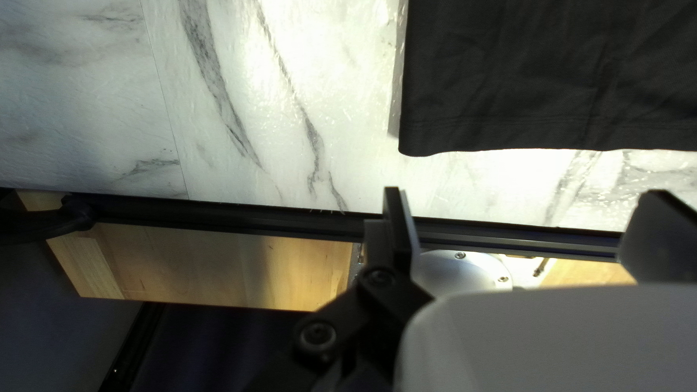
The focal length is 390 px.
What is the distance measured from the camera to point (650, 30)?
0.22m

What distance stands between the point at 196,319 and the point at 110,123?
1.558ft

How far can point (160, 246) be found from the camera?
0.37 m

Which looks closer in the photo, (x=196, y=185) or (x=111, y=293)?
(x=196, y=185)

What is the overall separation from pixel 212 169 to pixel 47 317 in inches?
11.70

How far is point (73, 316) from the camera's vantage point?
1.552ft

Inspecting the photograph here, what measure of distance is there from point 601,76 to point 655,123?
0.06 m

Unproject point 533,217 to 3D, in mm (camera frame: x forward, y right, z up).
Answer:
(327, 151, -8)

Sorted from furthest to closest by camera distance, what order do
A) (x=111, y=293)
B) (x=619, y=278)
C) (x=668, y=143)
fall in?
1. (x=111, y=293)
2. (x=619, y=278)
3. (x=668, y=143)

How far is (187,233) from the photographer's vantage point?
0.36 metres

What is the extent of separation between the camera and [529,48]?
23.1cm

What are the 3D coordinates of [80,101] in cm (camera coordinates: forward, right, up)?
(26.4, -17.9, 7.0)

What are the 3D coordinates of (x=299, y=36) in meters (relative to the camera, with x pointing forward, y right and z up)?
(0.234, -0.029, 0.100)

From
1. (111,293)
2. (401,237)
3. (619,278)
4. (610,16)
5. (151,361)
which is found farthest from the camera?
(151,361)

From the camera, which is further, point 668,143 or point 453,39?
point 668,143

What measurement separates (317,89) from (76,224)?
0.21 meters

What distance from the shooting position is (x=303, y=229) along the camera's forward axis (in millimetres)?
325

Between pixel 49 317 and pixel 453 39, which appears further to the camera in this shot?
pixel 49 317

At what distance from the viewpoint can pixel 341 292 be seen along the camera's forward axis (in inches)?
16.25

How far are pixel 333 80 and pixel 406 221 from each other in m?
0.15

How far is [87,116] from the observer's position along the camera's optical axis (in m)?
0.27

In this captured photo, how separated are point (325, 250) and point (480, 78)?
0.666 feet

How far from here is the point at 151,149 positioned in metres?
0.29
